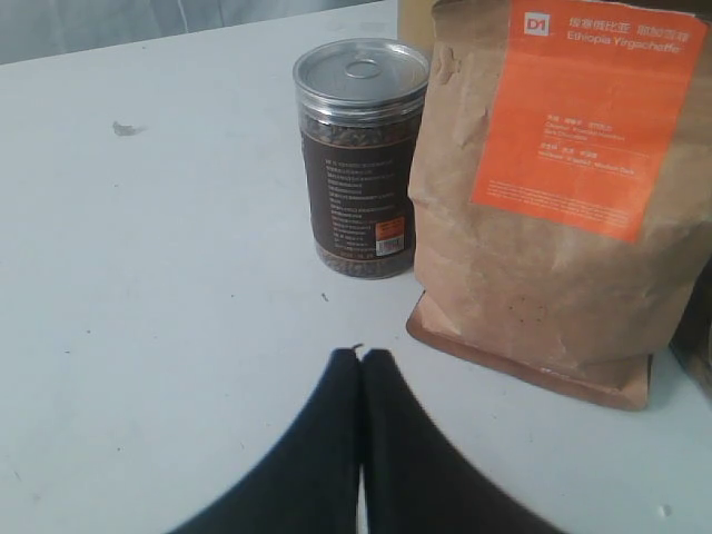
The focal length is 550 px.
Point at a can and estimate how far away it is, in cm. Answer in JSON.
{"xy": [362, 156], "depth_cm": 27.1}
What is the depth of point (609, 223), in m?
0.21
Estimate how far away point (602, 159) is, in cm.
20.6
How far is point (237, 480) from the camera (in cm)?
23.8
